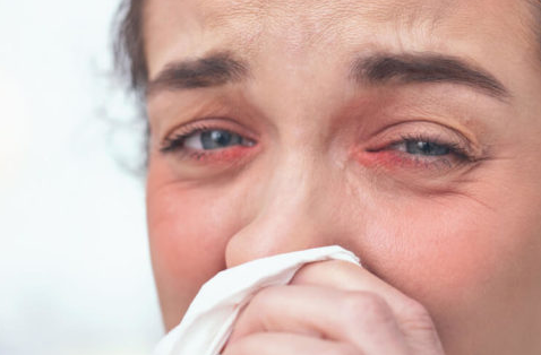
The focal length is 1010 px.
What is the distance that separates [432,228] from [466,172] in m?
0.07

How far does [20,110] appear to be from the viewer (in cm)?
322

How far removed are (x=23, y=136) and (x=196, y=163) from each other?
220 cm

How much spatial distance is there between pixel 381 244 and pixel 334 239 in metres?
0.05

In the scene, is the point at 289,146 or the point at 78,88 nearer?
the point at 289,146

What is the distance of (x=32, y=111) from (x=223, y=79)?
2.28 m

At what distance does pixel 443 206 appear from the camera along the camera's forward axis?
1047 mm

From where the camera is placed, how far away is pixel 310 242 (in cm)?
98

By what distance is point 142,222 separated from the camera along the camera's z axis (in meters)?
3.24

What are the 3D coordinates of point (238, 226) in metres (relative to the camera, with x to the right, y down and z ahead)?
(-0.03, 0.05, 1.07)

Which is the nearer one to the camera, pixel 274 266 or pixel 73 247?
pixel 274 266

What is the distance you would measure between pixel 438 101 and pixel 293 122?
5.8 inches

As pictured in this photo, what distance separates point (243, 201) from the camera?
1073mm

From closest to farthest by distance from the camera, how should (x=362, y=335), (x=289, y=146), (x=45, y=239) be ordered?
(x=362, y=335) < (x=289, y=146) < (x=45, y=239)

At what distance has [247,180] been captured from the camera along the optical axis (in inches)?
42.1

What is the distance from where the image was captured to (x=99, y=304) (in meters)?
3.24

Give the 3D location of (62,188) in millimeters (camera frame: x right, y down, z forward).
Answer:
(-669, 34, 3233)

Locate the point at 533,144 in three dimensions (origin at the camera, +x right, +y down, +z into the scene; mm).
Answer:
(272, -34, 1082)

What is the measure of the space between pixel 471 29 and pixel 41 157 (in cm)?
238

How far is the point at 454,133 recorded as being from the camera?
3.43ft

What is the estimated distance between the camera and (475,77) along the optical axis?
3.40 feet

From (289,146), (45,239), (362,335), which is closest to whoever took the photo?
(362,335)
